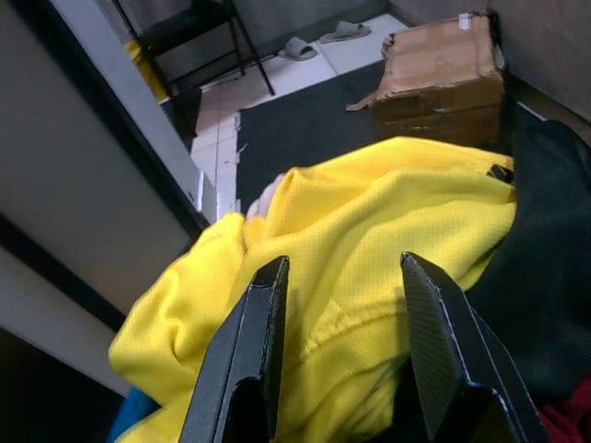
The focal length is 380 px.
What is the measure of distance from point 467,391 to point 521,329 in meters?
0.086

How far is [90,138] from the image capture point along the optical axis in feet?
2.527

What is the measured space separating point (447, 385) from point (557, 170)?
120 millimetres

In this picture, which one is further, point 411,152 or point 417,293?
point 411,152

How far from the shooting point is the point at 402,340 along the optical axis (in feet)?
0.418

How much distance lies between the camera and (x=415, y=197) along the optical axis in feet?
0.484

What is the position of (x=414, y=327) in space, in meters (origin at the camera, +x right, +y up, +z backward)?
(0.029, -0.027, -0.095)

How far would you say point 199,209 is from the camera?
3.318 feet

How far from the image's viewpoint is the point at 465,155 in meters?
0.182

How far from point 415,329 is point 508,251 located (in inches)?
2.48

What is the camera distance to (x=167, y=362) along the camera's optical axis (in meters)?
0.157

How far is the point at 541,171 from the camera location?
0.494 feet

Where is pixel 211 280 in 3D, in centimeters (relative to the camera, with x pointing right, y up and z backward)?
(-3.9, -2.7, -17.1)

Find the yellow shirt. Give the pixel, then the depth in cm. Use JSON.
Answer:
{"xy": [368, 240], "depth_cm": 13.6}

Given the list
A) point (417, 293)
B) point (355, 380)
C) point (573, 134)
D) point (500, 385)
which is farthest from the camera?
point (573, 134)

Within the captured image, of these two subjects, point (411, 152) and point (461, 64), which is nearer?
point (411, 152)

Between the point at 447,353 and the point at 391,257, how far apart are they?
0.062 meters

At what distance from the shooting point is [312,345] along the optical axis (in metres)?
0.127
